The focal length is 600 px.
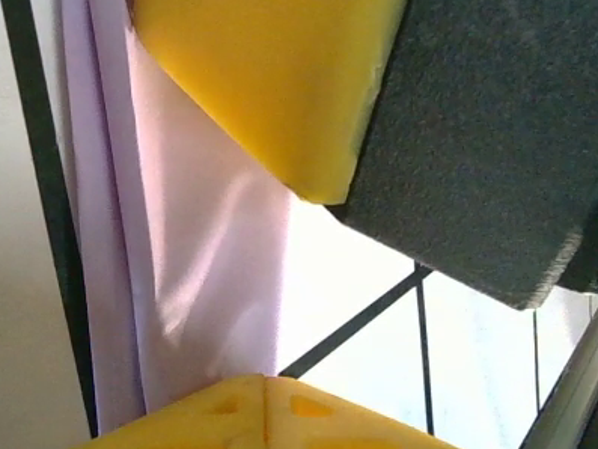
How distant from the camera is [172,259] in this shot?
0.09 meters

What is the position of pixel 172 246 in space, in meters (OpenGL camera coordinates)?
(-0.020, -0.003, -0.092)

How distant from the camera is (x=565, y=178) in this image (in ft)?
0.23

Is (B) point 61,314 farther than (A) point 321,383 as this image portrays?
No

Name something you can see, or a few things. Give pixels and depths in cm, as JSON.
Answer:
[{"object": "paper", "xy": [199, 235], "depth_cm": 9.7}]

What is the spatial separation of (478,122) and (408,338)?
0.339 feet

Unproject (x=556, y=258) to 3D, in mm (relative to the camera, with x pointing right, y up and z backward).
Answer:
(33, -4, -79)

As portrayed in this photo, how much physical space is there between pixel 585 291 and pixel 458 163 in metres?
0.04

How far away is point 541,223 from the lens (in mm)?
75

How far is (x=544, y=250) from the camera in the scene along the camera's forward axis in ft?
0.26

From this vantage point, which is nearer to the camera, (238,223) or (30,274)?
(30,274)

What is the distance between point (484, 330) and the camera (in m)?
0.21

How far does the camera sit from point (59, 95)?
75mm

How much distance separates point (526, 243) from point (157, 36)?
54mm

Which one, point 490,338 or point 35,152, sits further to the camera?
point 490,338

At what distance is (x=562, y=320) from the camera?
28.9 centimetres

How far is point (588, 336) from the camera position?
1.106 feet
